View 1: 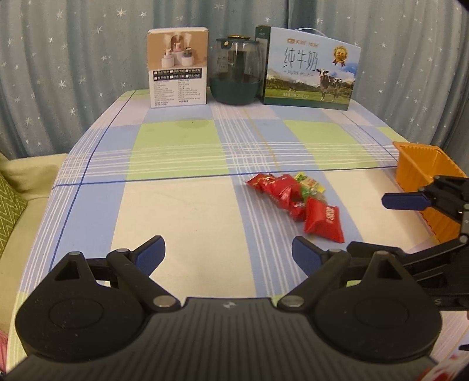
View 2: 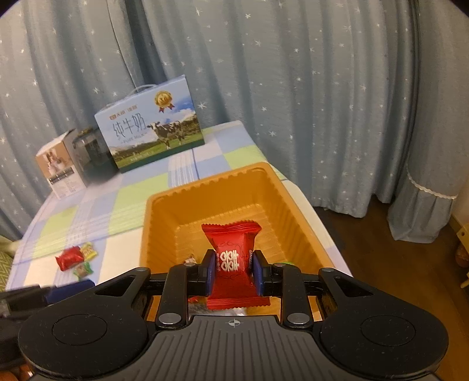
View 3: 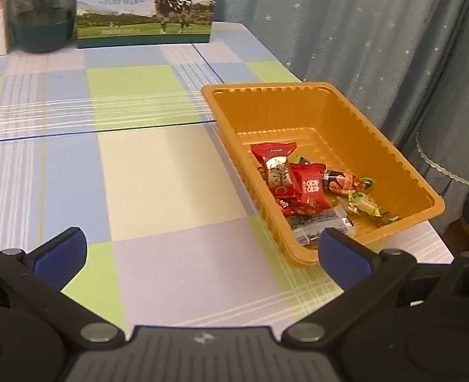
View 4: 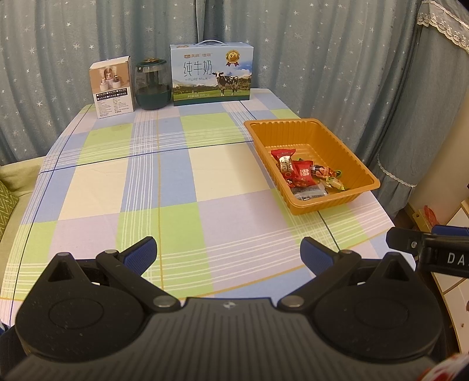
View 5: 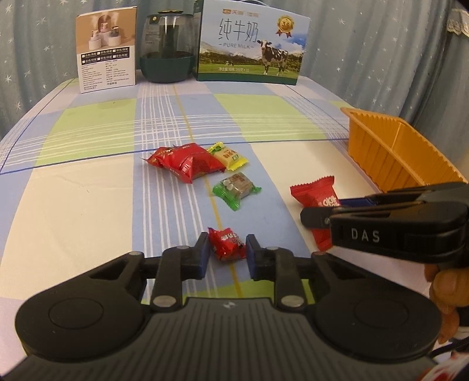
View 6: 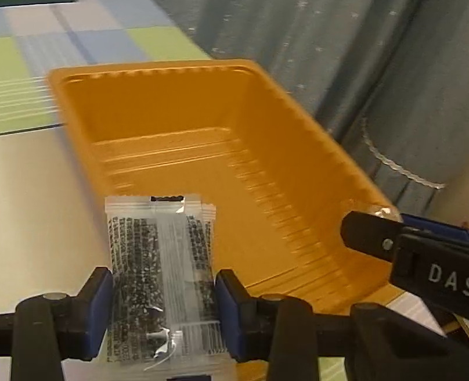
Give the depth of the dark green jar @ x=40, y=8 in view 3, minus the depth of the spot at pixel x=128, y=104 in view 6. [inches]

5.3 in

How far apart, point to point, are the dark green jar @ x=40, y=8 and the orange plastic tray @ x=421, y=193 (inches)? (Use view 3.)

~26.2 in

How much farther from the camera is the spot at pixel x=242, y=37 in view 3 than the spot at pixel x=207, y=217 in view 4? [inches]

14.6 in

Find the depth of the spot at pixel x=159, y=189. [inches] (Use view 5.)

~8.2 in

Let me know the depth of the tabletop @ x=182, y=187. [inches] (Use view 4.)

~16.8 in

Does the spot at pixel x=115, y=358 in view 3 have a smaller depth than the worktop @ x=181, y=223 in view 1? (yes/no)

yes

